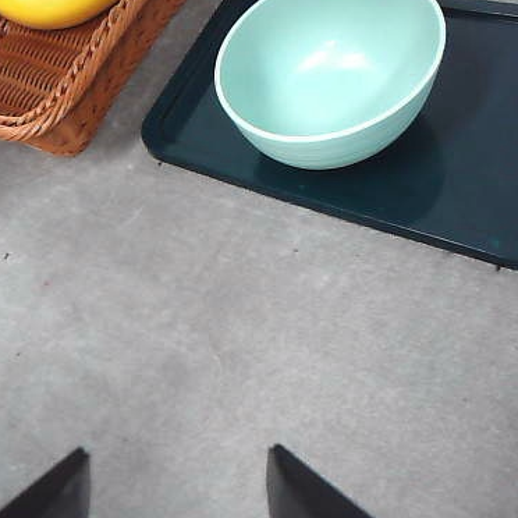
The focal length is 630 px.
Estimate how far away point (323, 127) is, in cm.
38.2
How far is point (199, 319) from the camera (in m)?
0.36
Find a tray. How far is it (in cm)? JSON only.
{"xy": [499, 165], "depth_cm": 33.5}
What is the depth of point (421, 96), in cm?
31.5
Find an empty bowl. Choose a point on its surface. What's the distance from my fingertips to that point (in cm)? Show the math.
Where the fingertips would meet: pixel (180, 467), depth: about 12.3 cm
Empty bowl: pixel (330, 70), depth: about 38.8 cm
Forward = object depth - fingertip depth = 38.8 - 12.3 = 26.5 cm
Right of the fingertips: about 9.5 cm
Down from the fingertips: about -18.2 cm
Straight-line distance = sqrt(forward^2 + right^2 + down^2) = sqrt(26.5^2 + 9.5^2 + (-18.2)^2) = 33.5 cm
